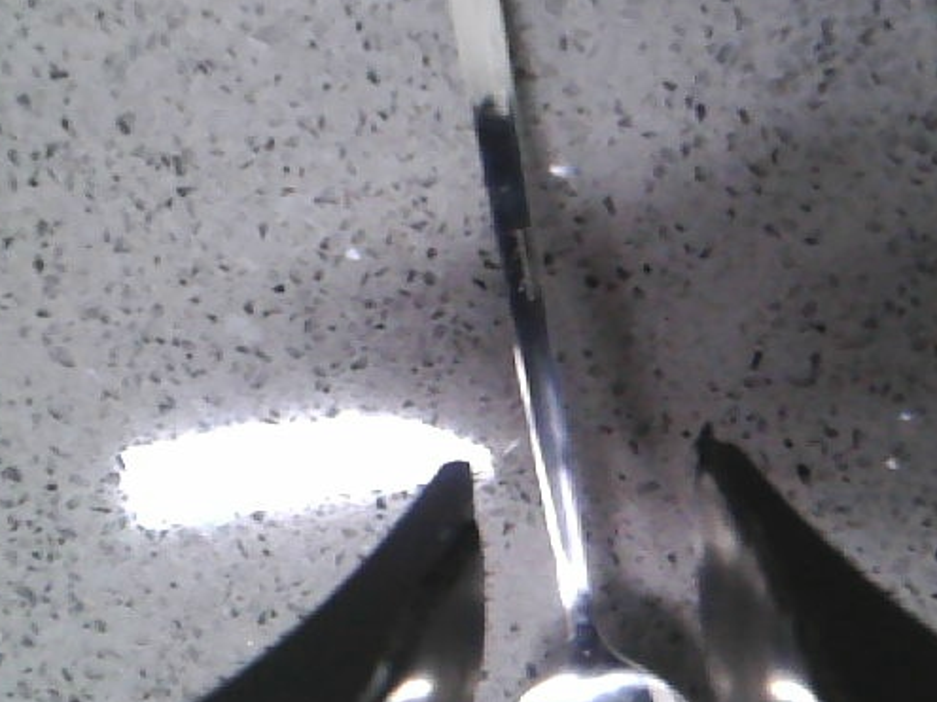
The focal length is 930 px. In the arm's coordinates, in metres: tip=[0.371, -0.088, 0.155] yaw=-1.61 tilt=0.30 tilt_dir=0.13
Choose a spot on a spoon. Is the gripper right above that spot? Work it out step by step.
Spoon: at (601, 699)
Where the gripper would land: (605, 434)
Error right in the picture ~ -0.002 m
Error up in the picture ~ -0.046 m
Picture right, in the arm's axes = (cos(yaw), sin(yaw)) = (cos(-1.61), sin(-1.61)) = (-0.039, -0.999)
Picture up, in the arm's axes = (-sin(yaw), cos(yaw)) = (0.999, -0.039)
Move = error right * picture right + error up * picture up = -0.002 * (-0.039, -0.999) + (-0.046) * (0.999, -0.039) = (-0.046, 0.004) m
Goal = tip + move = (0.371, -0.088) + (-0.046, 0.004) = (0.325, -0.084) m
Length of the move = sqrt((-0.046)**2 + 0.004**2) = 0.046 m
Lined up (within 0.02 m)? 0.046 >= 0.02, so no
